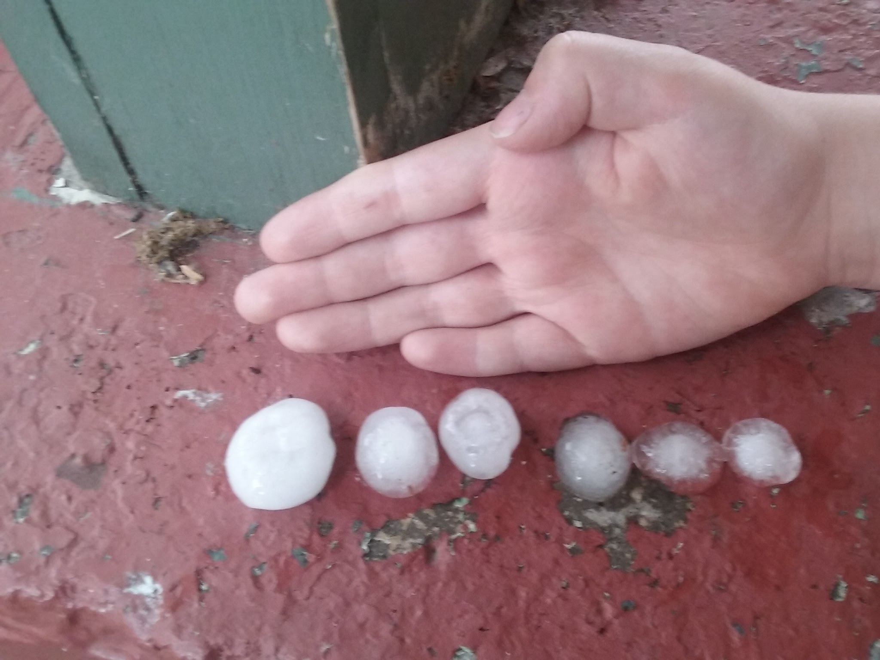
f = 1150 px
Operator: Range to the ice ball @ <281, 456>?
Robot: Roughly 33 centimetres.
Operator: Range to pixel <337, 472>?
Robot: Roughly 34 centimetres.
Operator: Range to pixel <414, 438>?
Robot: Roughly 34 centimetres.
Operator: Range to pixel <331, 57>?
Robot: Roughly 32 centimetres.
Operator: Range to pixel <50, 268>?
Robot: Roughly 38 centimetres.
